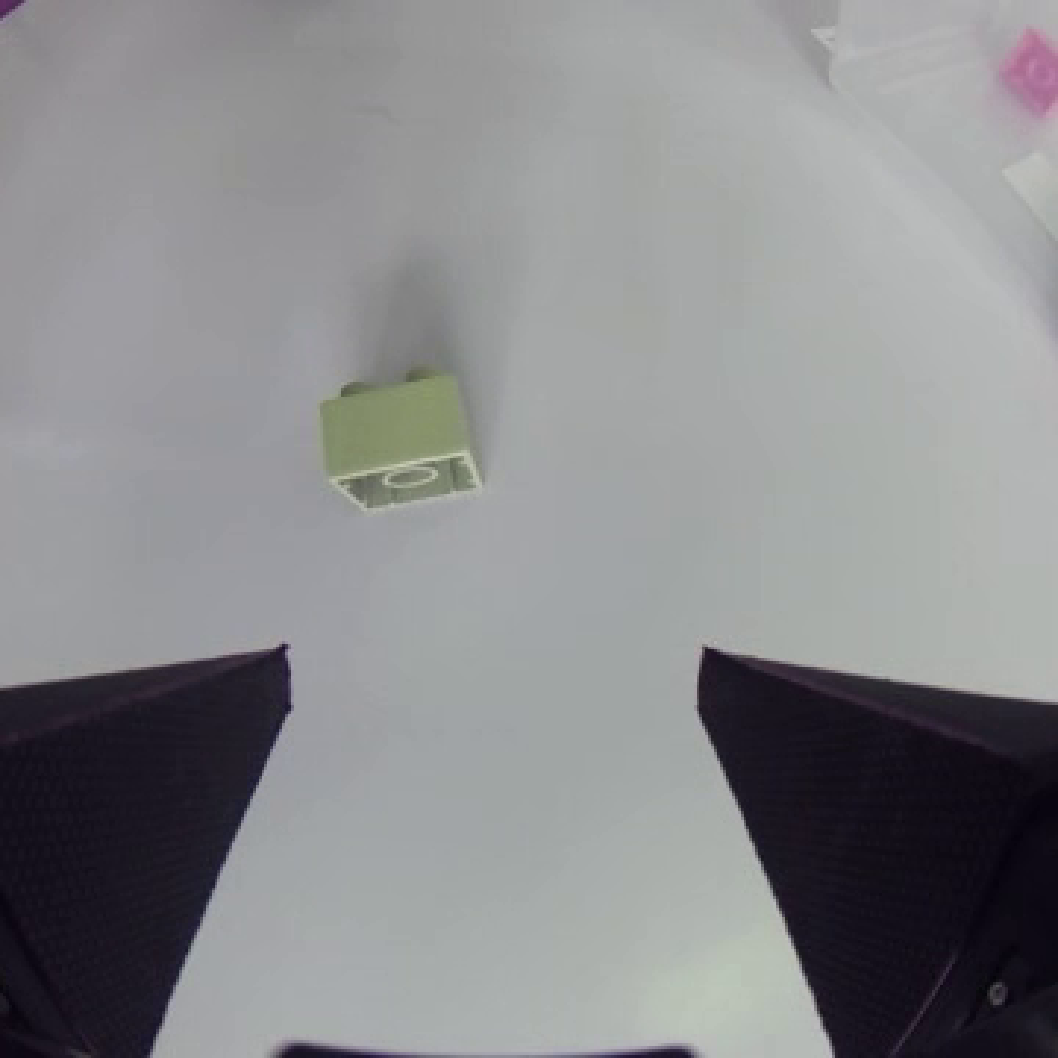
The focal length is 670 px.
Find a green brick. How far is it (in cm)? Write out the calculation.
Location: (398, 445)
Endpoints: (324, 456), (468, 426)
Apparent span = sqrt((468 - 324)^2 + (456 - 426)^2) = 147 px
True span: about 3.3 cm
Distance from the camera = focal length * true span / apparent span = 670 * 3.3 / 147 = 15.0 cm
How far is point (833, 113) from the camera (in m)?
0.19
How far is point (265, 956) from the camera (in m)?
0.14
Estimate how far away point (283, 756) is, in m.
0.16
